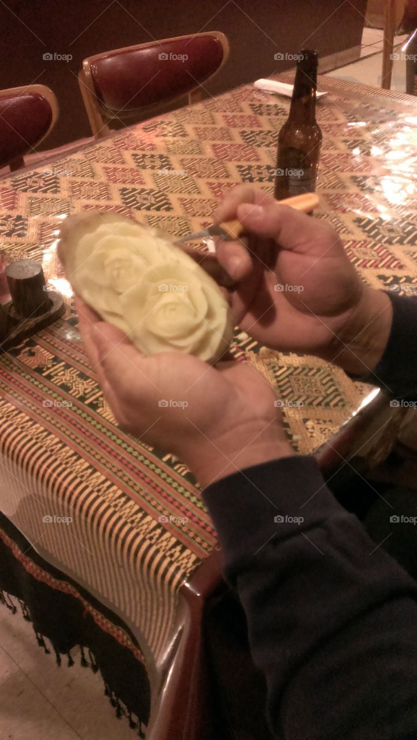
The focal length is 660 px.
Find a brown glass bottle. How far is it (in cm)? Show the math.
Position in the image: (299, 134)
Opposite edges: (292, 194), (309, 50)
Apparent size = √((309 - 292)² + (194 - 50)²) = 145 px
Real size ≈ 22.5 cm
Distance = focal length · real size / apparent size = 660 · 22.5 / 145 = 102.4 cm
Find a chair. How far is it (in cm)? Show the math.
Position in the image: (148, 77)
Opposite edges: (84, 100), (228, 46)
Apparent size = √((228 - 84)² + (100 - 46)²) = 154 px
Real size ≈ 31.7 cm
Distance = focal length · real size / apparent size = 660 · 31.7 / 154 = 135.9 cm
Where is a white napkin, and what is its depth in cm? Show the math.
Position in the image: (279, 87)
Opposite edges: (253, 83), (326, 95)
Apparent size = √((326 - 253)² + (95 - 83)²) = 74 px
Real size ≈ 15.1 cm
Distance = focal length · real size / apparent size = 660 · 15.1 / 74 = 134.7 cm
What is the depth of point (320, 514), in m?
0.628
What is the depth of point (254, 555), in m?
0.605
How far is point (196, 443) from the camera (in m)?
0.665
